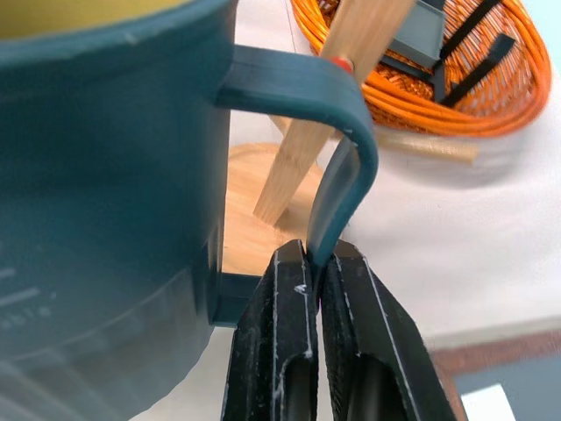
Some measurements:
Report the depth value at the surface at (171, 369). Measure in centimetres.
10.0
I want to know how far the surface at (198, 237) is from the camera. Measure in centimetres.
7.4
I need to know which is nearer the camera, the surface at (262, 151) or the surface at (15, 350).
surface at (15, 350)
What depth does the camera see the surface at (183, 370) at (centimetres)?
10.4
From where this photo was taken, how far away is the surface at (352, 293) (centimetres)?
6.9
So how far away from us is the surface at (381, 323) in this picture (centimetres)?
6.3
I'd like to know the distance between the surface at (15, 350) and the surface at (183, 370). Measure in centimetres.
5.1
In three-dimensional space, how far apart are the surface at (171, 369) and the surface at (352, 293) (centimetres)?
6.3
